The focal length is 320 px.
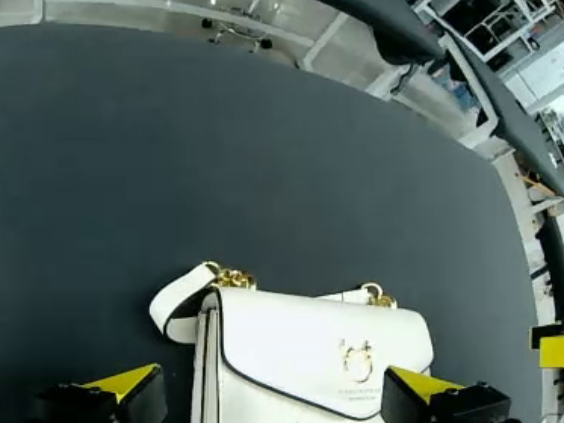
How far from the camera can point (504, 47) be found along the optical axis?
3.064 metres

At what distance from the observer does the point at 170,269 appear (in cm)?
22.7

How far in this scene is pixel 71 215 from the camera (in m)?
0.206

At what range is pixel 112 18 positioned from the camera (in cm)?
132.1

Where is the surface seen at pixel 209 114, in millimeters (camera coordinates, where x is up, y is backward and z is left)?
(101, -311, 72)

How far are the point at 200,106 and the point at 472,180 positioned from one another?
21.48 inches

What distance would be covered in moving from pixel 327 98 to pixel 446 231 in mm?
259

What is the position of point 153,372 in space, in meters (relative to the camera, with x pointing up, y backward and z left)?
(-0.056, -0.097, 0.046)

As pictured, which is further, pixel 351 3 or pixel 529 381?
pixel 351 3

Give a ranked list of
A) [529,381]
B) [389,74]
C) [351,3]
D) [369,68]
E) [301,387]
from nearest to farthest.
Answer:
[301,387] → [529,381] → [351,3] → [389,74] → [369,68]

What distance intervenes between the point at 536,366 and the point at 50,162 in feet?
2.982

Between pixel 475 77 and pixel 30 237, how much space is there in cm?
173.2

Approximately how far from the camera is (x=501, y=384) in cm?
38.9

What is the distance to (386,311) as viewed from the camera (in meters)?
0.245

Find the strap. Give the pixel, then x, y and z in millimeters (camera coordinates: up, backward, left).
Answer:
[168,301], at (-55, -186, 71)

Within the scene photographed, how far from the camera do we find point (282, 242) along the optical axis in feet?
0.938

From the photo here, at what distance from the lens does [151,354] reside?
19.4 cm

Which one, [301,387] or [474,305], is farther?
[474,305]
